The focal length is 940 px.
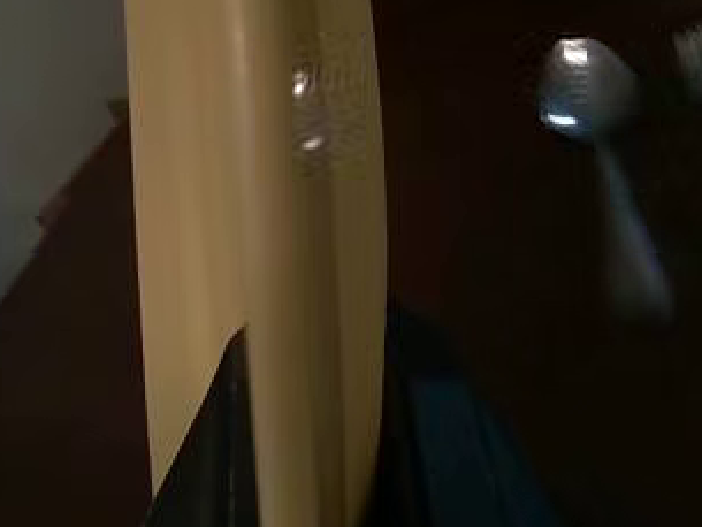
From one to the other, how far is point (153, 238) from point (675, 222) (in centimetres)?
22.1

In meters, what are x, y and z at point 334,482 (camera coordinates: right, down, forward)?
(-0.001, 0.017, 0.072)

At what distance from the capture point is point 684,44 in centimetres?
45.6

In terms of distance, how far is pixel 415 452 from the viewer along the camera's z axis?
7.8cm

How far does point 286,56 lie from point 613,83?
15.20 inches

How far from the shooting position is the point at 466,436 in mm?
79

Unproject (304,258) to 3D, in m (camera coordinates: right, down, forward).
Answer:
(-0.003, 0.000, 0.069)

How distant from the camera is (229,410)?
0.08 m

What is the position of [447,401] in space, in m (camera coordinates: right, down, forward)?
(0.008, 0.012, 0.082)

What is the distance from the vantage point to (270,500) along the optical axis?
0.227ft

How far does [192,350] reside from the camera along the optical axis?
19.6cm

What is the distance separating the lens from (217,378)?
0.08 meters

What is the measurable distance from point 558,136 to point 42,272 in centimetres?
41.1

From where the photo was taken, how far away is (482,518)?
0.07m

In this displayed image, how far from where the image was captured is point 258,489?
2.78 inches
